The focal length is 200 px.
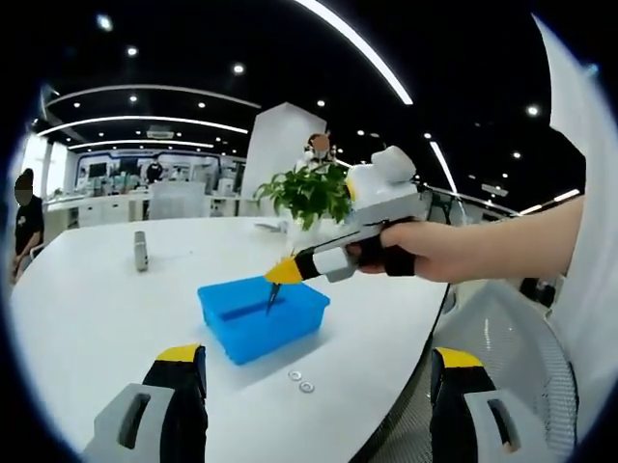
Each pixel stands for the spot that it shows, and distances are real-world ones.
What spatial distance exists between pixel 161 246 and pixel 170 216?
105.8cm

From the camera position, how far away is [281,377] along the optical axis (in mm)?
203

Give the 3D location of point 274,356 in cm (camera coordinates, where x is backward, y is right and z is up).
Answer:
(-23.5, -5.8, -13.7)

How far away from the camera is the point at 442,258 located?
15.7 centimetres

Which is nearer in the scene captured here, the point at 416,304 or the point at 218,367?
the point at 218,367

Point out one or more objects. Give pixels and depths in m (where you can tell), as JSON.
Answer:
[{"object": "blue container", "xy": [261, 314]}, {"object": "potted plant", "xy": [310, 192], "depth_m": 0.694}]

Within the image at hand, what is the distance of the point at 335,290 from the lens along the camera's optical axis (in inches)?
18.02

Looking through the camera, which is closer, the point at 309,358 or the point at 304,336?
the point at 309,358

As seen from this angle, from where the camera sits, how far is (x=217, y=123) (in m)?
3.460

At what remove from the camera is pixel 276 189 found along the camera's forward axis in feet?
2.570

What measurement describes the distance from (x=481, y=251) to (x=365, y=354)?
0.701 feet

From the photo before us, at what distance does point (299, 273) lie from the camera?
205 millimetres

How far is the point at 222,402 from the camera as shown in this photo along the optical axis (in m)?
0.147

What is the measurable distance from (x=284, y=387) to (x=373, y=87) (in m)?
3.066

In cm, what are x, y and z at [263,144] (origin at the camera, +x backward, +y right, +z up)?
(-295.9, -93.7, 178.4)

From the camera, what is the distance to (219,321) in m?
0.203

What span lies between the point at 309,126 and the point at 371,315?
11.138ft

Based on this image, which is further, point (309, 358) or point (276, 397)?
point (309, 358)
